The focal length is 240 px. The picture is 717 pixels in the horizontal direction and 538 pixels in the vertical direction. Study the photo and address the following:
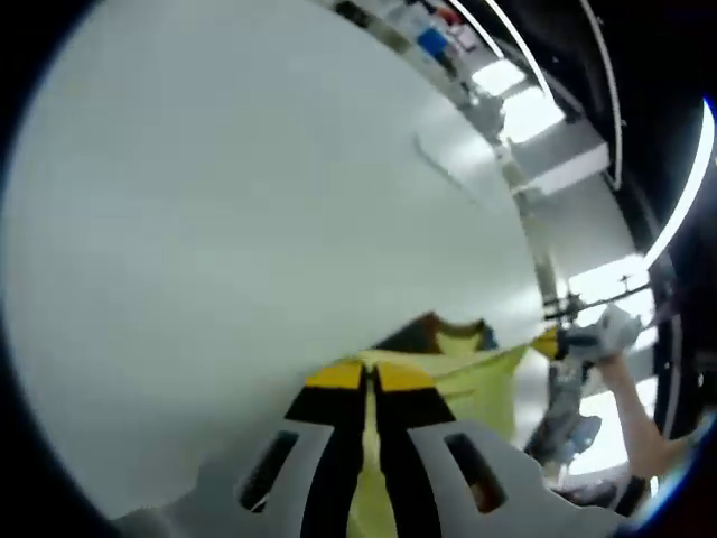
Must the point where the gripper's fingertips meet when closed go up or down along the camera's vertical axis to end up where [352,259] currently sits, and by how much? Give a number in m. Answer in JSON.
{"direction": "up", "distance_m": 0.054}

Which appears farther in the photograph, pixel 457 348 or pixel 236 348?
pixel 457 348

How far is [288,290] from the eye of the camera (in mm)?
146

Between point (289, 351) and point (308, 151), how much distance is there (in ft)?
0.541

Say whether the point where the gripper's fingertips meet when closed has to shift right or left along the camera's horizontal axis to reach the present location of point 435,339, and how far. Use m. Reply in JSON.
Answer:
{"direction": "right", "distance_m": 0.067}

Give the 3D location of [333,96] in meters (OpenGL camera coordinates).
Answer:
(-0.044, 0.211, -0.247)

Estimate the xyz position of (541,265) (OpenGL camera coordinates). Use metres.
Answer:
(1.734, -0.016, -1.925)

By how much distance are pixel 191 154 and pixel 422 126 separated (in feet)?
1.382

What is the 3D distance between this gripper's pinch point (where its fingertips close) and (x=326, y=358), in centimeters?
3.7

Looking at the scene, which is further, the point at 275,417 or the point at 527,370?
the point at 527,370

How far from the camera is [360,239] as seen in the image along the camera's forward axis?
0.202 metres

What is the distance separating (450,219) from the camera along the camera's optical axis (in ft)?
1.121

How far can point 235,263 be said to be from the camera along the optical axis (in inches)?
5.03

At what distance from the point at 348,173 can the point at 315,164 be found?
38 millimetres

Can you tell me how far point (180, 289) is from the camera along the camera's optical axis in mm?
100

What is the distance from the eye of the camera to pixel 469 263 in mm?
340

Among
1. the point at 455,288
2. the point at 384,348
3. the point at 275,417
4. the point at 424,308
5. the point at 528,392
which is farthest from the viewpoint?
the point at 528,392

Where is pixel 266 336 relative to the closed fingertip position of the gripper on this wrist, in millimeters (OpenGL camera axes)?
(-58, 7, -3)

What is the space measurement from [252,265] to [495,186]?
77.3cm

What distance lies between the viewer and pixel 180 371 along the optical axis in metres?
0.086

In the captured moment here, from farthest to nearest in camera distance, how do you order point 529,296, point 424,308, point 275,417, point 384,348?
1. point 529,296
2. point 424,308
3. point 384,348
4. point 275,417

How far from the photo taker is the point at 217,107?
0.139 metres

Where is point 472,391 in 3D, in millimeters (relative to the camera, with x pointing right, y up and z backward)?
(117, -144, -222)

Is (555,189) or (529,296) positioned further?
(555,189)

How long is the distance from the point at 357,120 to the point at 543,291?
7.548 ft

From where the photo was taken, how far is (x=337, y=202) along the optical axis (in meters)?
0.198
